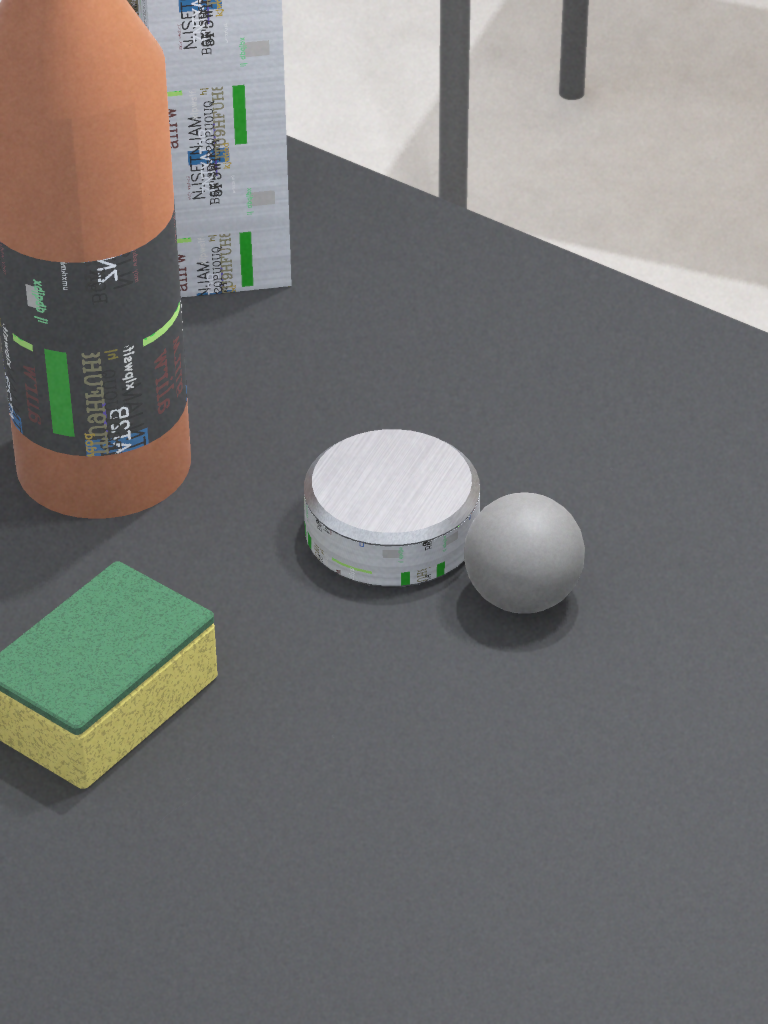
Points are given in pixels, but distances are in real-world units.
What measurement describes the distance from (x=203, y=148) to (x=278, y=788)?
1.251 feet

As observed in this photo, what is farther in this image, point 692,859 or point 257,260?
point 257,260

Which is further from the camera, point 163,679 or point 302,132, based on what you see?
point 302,132

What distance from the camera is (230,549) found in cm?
136.5

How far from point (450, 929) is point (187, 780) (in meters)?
0.144

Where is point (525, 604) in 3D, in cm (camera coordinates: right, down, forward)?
(6.6, 4.3, 130.4)

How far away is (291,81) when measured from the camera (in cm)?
308.6

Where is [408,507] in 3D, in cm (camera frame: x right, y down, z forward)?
(1.2, -0.2, 133.5)

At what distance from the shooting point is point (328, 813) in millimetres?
1233

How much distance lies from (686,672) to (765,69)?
6.257 ft

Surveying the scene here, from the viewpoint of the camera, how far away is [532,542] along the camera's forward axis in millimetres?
1292

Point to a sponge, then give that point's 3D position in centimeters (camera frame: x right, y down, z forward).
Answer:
(103,673), at (-12.4, 7.1, 124.2)

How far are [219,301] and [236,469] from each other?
0.465ft

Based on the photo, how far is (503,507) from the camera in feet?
4.278

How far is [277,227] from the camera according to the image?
4.920ft

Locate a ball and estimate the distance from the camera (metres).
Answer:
[524,553], 1.291 metres

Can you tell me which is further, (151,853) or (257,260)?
(257,260)

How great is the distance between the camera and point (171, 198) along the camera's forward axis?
51.36 inches

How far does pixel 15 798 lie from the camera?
124.1 centimetres
